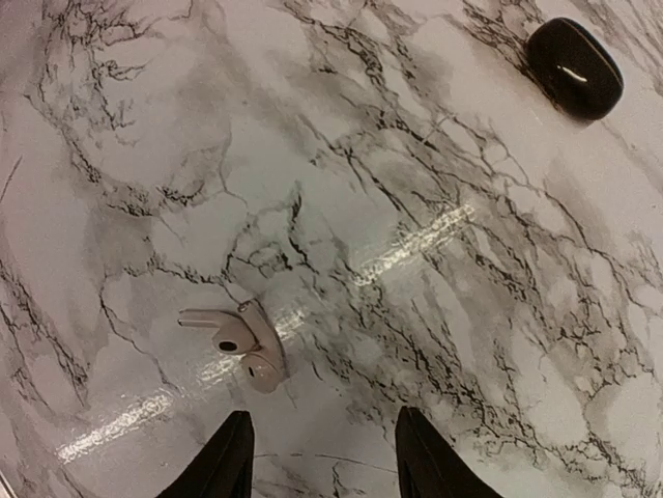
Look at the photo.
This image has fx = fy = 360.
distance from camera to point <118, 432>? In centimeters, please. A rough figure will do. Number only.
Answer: 13
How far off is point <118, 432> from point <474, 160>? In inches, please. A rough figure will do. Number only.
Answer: 8
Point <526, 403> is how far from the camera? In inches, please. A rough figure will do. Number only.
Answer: 5
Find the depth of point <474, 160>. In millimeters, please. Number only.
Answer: 139
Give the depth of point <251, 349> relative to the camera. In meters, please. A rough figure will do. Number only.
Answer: 0.13
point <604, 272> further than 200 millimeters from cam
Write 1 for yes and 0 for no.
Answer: 0
